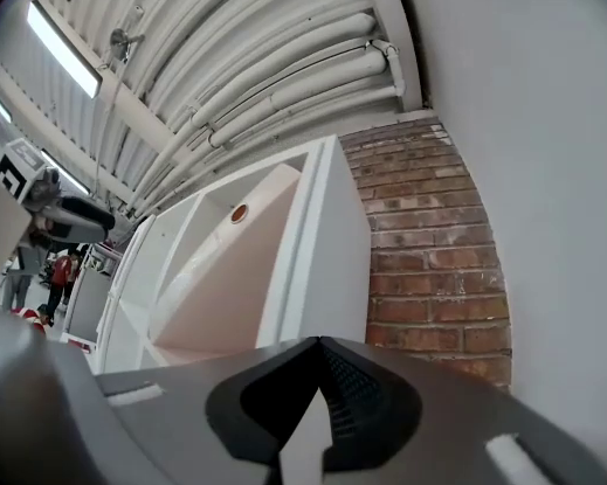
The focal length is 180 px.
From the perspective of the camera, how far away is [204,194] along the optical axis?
0.344 meters

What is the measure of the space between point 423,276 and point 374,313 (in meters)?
0.141

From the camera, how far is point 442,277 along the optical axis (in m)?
0.315

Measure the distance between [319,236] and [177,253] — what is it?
283mm

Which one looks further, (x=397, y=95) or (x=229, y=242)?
(x=397, y=95)

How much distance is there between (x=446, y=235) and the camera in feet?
1.152

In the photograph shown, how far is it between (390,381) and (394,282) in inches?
14.31

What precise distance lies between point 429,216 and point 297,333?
0.457m

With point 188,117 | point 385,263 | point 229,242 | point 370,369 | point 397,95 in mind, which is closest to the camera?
point 370,369

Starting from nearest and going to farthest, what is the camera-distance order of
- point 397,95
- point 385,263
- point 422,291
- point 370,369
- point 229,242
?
point 370,369, point 229,242, point 422,291, point 385,263, point 397,95

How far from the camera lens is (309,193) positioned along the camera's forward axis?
177 millimetres

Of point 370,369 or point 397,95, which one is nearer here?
point 370,369

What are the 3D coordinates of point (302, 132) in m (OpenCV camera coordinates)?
(-0.018, -0.707, 1.045)

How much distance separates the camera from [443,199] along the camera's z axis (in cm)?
39.6

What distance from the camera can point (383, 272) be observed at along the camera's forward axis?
391 millimetres

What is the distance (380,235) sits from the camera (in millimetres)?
442

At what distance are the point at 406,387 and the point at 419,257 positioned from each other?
1.297 ft

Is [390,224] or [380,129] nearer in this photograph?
[390,224]

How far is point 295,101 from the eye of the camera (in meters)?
0.654

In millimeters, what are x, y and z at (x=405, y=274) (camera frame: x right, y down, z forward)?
(233, 72, 363)

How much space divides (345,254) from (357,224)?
0.275ft

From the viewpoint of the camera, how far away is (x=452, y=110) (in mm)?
404

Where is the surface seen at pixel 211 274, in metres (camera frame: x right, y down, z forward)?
(-0.112, 0.037, 0.202)
